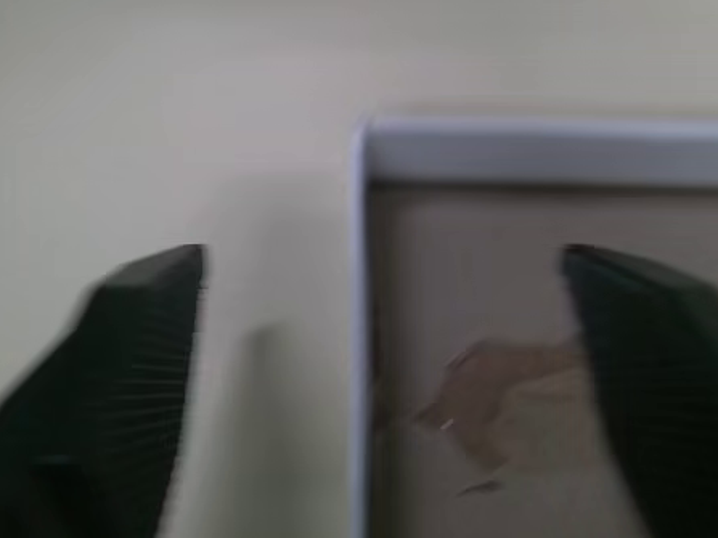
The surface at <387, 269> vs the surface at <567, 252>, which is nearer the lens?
It looks like the surface at <567, 252> is nearer.
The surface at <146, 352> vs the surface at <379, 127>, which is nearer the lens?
It looks like the surface at <146, 352> is nearer.
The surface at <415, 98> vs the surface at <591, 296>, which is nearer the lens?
It looks like the surface at <591, 296> is nearer.
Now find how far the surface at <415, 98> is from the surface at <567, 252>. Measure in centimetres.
Roughly 4.4 centimetres in a straight line.
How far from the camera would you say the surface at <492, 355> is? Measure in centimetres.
Roughly 10.8 centimetres.
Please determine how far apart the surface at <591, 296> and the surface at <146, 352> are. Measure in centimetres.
About 6.1 centimetres apart.
